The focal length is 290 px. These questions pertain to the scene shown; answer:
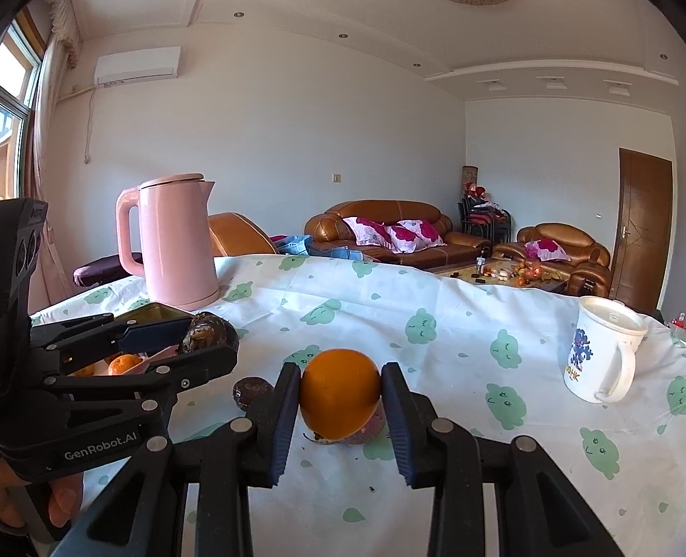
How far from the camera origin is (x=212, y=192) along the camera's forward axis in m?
2.294

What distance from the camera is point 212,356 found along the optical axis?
0.449ft

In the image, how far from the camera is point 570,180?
283.4 cm

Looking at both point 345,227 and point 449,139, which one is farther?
point 449,139

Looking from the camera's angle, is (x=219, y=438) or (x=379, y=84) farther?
(x=379, y=84)

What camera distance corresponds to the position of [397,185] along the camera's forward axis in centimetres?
345.9

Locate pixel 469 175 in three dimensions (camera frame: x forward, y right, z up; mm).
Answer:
(4143, 2053, 1707)

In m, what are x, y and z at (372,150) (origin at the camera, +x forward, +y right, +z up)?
(3.147, 0.354, 1.519)

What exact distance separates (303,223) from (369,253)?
974 millimetres

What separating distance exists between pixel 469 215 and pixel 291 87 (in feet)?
9.405

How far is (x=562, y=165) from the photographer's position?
2.878 metres

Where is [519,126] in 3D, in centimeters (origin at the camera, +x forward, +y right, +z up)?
(325.7, 264.2, 232.6)

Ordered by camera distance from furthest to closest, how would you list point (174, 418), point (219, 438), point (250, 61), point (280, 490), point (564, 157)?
point (564, 157)
point (250, 61)
point (174, 418)
point (280, 490)
point (219, 438)

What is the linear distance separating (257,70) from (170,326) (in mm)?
2978

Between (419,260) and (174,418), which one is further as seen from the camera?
(419,260)

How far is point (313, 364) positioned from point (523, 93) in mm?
4787

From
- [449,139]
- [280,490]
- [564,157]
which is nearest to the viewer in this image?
[280,490]

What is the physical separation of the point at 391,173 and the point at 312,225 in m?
1.347

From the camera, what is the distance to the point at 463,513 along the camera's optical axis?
4.1cm

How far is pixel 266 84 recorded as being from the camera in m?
2.267

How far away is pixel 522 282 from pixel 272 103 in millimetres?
2641

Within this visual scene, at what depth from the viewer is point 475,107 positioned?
12.366 ft

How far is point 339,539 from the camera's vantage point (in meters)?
0.114
